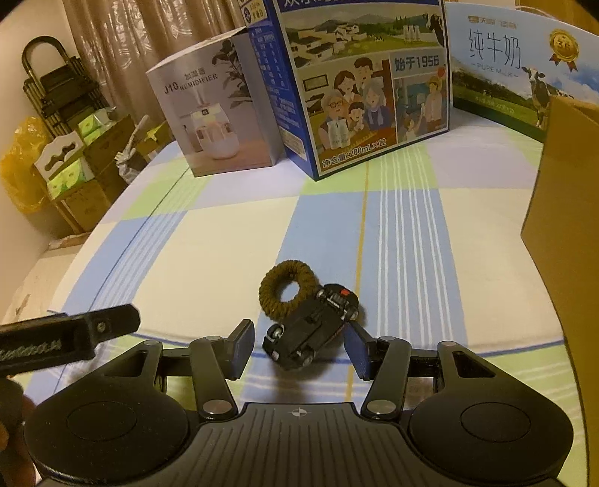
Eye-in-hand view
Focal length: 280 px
Which is further off, the black toy car at column 312, row 327 or the surface at column 382, row 388? Answer in a sentence. -> Given the black toy car at column 312, row 327 and the surface at column 382, row 388, the farther one from the lens is the black toy car at column 312, row 327.
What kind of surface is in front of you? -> It is a table covered with a plaid cloth in blue, white, green and pale purple.
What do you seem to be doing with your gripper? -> Picking up or placing a toy car
depth check: the surface at column 301, row 304 beyond the surface at column 71, row 240? -> No.
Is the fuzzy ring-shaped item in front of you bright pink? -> No, the fuzzy ring is a dark olive-brown colour.
